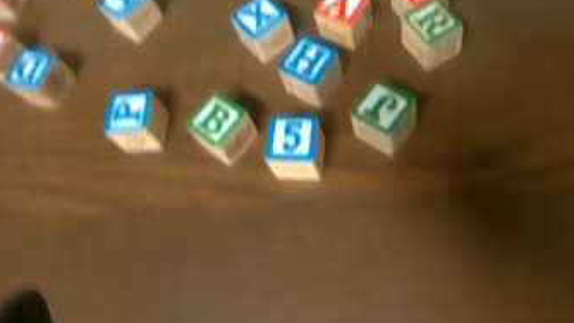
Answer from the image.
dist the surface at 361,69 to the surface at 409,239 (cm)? approx. 12.3 centimetres
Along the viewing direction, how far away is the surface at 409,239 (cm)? approx. 32.9 centimetres
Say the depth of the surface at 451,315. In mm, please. approx. 308 millimetres
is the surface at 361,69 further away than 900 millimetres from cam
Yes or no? no
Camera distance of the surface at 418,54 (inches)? approx. 14.4 inches
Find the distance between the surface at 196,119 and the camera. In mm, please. approx. 358 millimetres
